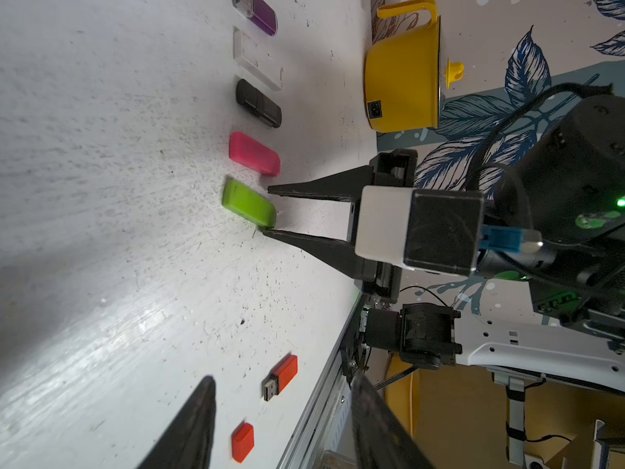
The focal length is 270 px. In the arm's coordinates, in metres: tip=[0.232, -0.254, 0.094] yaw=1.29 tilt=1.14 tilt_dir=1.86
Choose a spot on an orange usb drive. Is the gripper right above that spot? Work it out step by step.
Orange usb drive: at (284, 372)
Spot straight below the gripper: (143, 345)
Gap right in the picture ~ 0.133 m
Gap up in the picture ~ -0.061 m
Picture right, in the arm's axes = (cos(yaw), sin(yaw)) = (cos(1.29), sin(1.29)) = (0.277, 0.961)
Picture up, in the arm's axes = (-sin(yaw), cos(yaw)) = (-0.961, 0.277)
Move = gap right * picture right + gap up * picture up = 0.133 * (0.277, 0.961) + (-0.061) * (-0.961, 0.277) = (0.095, 0.111) m
New position = tip + move = (0.232, -0.254) + (0.095, 0.111) = (0.327, -0.143) m
Distance to move = sqrt(0.095**2 + 0.111**2) = 0.146 m
Lined up (within 0.02 m)? 0.146 >= 0.02, so no
